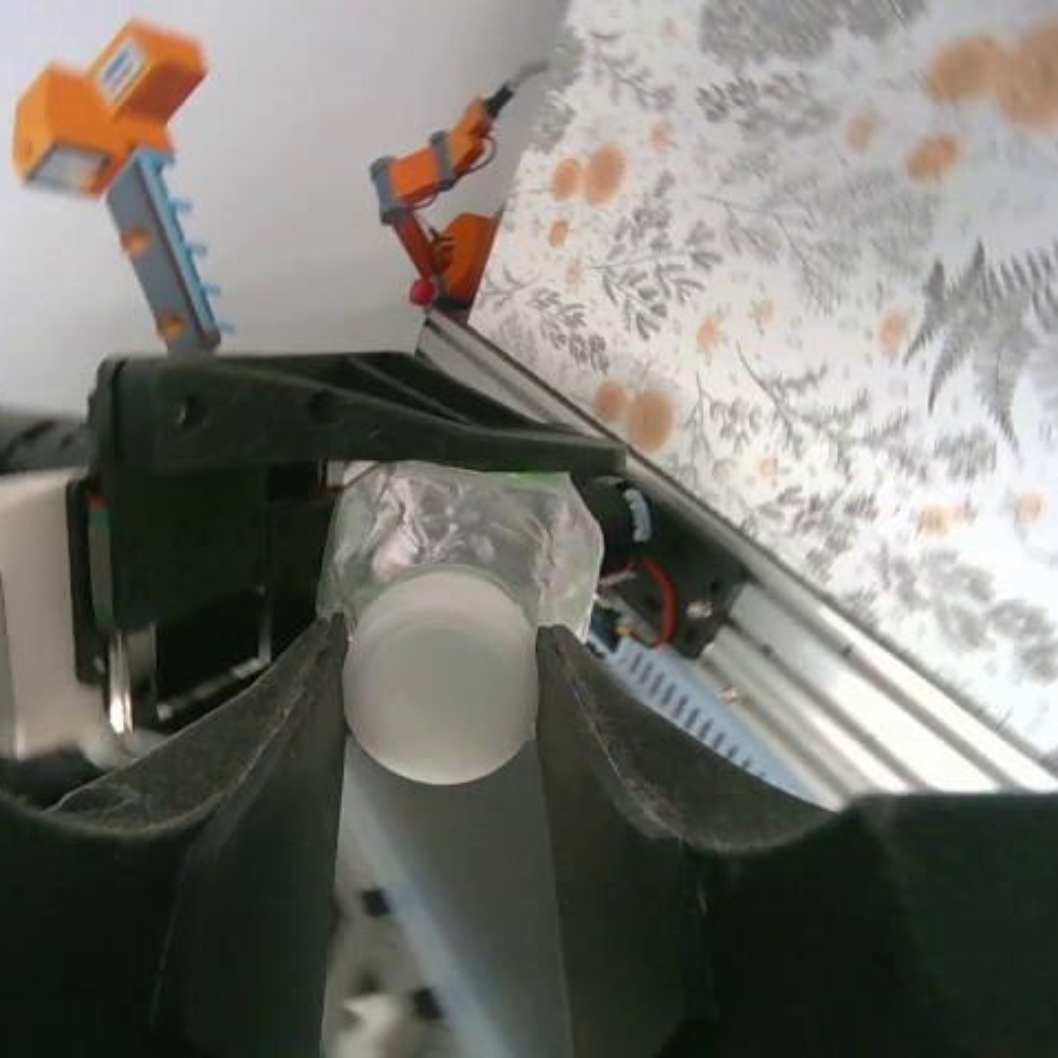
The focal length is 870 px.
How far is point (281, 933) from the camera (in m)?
0.087
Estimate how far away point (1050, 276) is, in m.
0.369
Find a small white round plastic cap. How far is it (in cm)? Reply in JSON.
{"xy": [441, 666], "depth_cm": 13.6}
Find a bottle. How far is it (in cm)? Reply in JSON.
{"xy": [446, 567], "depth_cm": 15.1}
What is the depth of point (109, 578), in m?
0.187
